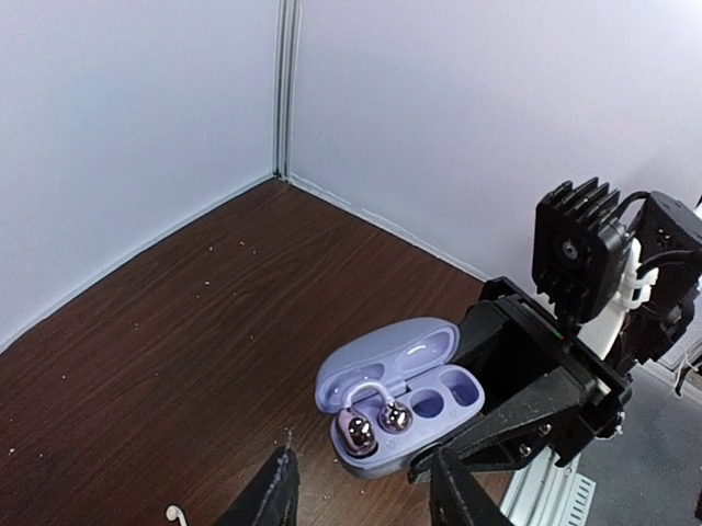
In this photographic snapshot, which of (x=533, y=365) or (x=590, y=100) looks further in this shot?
(x=590, y=100)

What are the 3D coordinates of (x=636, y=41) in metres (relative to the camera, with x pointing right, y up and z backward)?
(0.396, 0.335, -0.353)

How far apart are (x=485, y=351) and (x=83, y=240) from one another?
0.639 metres

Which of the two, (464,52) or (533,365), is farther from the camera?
(464,52)

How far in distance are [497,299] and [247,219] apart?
62.2 cm

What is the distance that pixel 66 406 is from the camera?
0.374 meters

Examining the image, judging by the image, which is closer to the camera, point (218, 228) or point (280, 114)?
point (218, 228)

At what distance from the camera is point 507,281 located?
198 mm

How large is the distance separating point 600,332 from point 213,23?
0.713 m

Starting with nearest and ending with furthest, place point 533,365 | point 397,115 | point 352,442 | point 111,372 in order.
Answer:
point 352,442 < point 533,365 < point 111,372 < point 397,115

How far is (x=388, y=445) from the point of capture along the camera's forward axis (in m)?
0.123

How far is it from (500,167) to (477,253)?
0.187 metres

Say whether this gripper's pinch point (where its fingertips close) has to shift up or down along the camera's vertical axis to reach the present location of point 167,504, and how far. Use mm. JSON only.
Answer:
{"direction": "down", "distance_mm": 209}

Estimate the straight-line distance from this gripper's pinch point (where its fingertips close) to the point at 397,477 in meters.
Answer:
0.356

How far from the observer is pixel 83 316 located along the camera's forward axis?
0.483 meters

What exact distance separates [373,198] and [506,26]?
44.9 centimetres

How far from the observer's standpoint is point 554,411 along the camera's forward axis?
0.131m

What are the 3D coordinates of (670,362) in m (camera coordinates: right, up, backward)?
(0.624, -0.177, -0.548)

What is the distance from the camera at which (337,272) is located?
2.084 ft

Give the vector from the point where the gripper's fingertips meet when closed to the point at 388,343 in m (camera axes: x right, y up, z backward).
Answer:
(0.010, 0.026, -0.047)

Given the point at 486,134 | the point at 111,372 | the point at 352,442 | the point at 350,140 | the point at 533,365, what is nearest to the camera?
the point at 352,442

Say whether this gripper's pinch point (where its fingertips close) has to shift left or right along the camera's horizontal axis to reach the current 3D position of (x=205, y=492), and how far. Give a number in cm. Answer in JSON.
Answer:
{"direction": "left", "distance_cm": 17.7}

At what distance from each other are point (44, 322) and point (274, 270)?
423 millimetres

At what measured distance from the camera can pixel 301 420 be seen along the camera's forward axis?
43.4 centimetres

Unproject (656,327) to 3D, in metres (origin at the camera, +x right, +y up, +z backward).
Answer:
(0.207, -0.037, -0.200)

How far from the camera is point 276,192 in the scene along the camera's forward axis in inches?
31.43

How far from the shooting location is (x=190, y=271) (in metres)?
0.591
